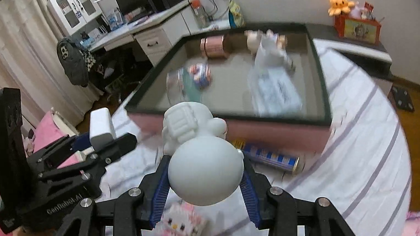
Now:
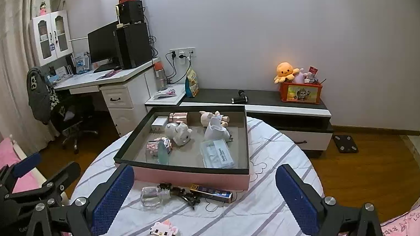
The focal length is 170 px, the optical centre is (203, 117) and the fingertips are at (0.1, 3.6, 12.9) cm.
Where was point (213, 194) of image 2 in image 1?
[268, 158]
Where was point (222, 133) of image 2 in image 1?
[281, 59]
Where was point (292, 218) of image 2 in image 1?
[377, 209]
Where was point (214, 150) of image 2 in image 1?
[270, 85]
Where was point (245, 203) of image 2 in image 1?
[317, 177]
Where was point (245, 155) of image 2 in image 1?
[316, 93]
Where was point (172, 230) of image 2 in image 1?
[194, 222]
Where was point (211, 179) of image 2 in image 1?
[265, 132]
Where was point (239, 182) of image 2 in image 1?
[311, 138]
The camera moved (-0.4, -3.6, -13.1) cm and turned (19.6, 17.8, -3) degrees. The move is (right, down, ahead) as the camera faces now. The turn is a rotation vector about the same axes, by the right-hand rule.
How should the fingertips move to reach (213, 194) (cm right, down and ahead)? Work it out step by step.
Match in image 1: (268, 158)
Lens distortion: too large to triangulate
Depth by eye: about 28.2 cm
Right of the camera: about 1.7 cm
Down from the camera: about 13.6 cm
From the fingertips = (right, down, depth) - fingertips = (1.7, 13.6, 28.2) - (0.1, 3.6, 12.9) = (1.6, 10.0, 15.3) cm
Would closing now pinch that exact spot? no
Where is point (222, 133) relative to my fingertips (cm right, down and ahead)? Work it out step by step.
Match in image 1: (281, 59)
Lens distortion: too large to triangulate
Depth by eye: about 39.1 cm
Right of the camera = (x - centre x) * depth / focal length = (222 - 203) * 39.1 / 170 = 4.4 cm
Down from the camera = (y - centre y) * depth / focal length = (133 - 117) * 39.1 / 170 = 3.7 cm
From the fingertips = (right, down, depth) - fingertips = (4.4, 3.7, 39.1) - (0.1, 3.6, 12.9) = (4.3, 0.1, 26.2) cm
Would closing now pinch that exact spot? no
